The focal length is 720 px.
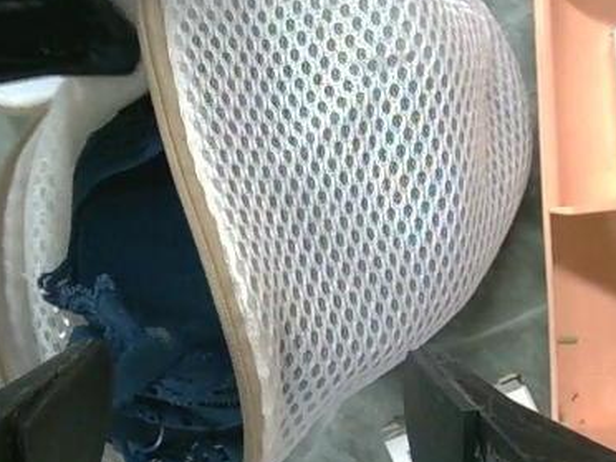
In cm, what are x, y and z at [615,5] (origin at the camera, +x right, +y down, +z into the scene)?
(10.2, -7.5, 24.6)

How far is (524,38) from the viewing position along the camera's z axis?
0.284m

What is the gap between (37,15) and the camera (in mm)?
192

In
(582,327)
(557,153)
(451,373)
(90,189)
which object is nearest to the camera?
(451,373)

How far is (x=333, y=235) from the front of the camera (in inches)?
7.16

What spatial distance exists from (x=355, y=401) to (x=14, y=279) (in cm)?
15.0

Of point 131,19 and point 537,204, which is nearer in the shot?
point 131,19

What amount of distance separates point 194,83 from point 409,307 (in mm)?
82

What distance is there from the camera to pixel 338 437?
0.302 meters

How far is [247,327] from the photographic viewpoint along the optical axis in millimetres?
162

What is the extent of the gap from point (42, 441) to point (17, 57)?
0.128 m

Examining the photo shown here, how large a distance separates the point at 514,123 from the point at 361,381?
0.349ft

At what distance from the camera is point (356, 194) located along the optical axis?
186 mm

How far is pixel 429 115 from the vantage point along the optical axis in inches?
7.72

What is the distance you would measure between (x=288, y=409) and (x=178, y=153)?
67 mm

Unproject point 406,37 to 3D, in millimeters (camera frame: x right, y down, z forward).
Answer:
(26, -51, 192)

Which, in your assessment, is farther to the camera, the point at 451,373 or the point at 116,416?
the point at 116,416

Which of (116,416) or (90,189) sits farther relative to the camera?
(90,189)

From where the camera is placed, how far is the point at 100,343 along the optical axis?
14.0cm

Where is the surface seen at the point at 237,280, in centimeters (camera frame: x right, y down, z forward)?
(-1.6, 1.1, 16.2)

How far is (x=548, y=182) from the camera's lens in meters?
0.241

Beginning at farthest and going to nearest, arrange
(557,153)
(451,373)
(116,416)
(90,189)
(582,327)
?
(582,327) → (557,153) → (90,189) → (116,416) → (451,373)

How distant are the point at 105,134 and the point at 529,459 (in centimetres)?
16.8
